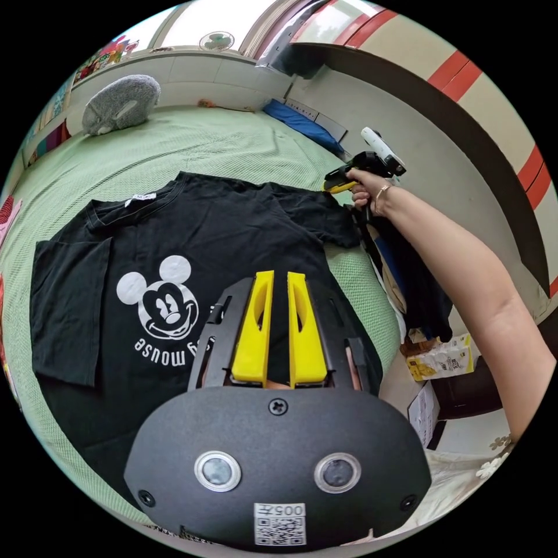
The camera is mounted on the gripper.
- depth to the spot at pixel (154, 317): 0.161m
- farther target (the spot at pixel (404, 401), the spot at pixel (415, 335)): the spot at pixel (404, 401)
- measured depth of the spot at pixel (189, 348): 0.167m
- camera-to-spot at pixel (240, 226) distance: 0.261m
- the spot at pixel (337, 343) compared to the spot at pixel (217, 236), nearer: the spot at pixel (337, 343)
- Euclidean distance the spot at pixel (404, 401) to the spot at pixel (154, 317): 1.608m
